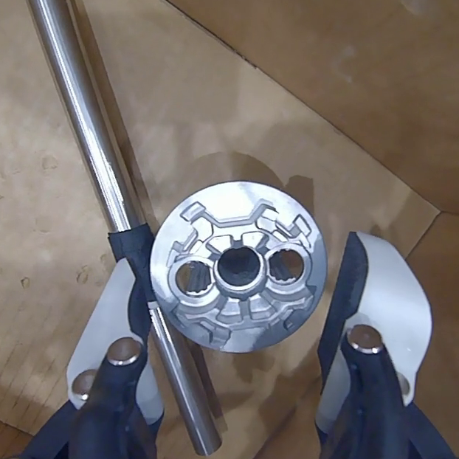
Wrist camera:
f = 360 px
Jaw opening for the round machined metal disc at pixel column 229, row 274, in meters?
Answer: 0.057 m.
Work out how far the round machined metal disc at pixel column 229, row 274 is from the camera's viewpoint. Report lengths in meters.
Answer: 0.121 m.
